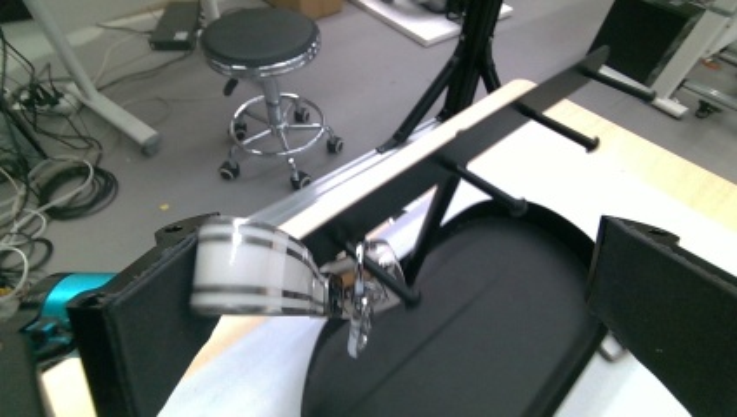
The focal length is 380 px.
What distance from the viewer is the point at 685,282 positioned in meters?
0.069

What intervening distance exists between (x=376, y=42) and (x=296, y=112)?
761 millimetres

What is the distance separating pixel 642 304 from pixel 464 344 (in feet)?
0.808

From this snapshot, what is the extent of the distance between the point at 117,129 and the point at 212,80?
1.379ft

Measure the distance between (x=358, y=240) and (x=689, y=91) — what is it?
2.033 metres

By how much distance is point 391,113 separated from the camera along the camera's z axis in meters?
1.478

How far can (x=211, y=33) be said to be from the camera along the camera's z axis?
3.155ft

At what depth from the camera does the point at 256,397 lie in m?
0.273

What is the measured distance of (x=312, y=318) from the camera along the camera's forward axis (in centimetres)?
31.2

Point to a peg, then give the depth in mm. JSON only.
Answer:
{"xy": [383, 275], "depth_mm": 139}

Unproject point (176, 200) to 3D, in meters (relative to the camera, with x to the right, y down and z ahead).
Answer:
(-0.592, -0.021, 1.166)

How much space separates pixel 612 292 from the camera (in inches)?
3.47

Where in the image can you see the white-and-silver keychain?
(261, 280)

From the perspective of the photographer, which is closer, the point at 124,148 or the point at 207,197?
the point at 207,197

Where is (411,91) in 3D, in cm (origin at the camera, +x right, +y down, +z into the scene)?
(18.7, -49.0, 158.7)

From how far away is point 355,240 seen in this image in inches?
6.02

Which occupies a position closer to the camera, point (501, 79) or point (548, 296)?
point (548, 296)

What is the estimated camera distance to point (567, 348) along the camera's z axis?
305mm

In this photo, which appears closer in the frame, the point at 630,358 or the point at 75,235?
the point at 630,358
